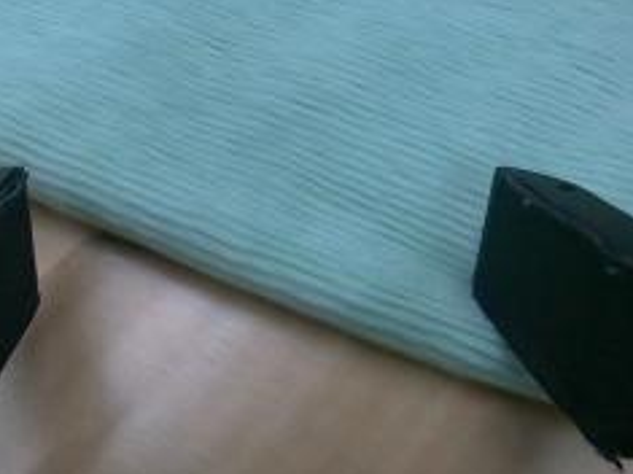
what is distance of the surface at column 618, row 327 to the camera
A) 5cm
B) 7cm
B
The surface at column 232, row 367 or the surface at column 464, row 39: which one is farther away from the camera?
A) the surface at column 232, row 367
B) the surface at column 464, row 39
B
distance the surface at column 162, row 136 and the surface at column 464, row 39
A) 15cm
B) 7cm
B
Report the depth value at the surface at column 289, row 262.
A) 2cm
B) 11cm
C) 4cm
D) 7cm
B
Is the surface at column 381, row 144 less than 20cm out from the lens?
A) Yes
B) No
A
